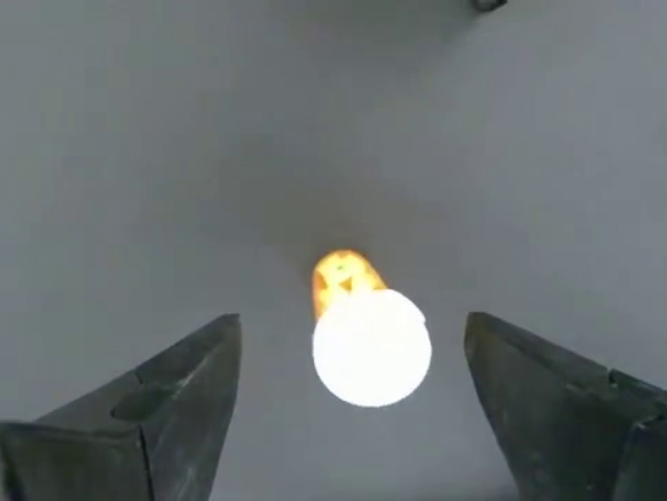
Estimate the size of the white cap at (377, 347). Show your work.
Physical size ≈ 2.8 cm
Opposite edges: (314, 364), (429, 335)
Apparent size = sqrt((429 - 314)^2 + (364 - 335)^2) = 119 px
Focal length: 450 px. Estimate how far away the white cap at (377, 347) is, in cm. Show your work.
Distance from the camera = focal length * physical size / apparent size = 450 * 2.8 / 119 = 10.6 cm
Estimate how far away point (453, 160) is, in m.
0.154
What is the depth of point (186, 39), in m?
0.142
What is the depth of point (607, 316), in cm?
16.9
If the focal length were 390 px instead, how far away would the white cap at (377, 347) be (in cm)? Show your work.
Distance from the camera = focal length * physical size / apparent size = 390 * 2.8 / 119 = 9.2 cm
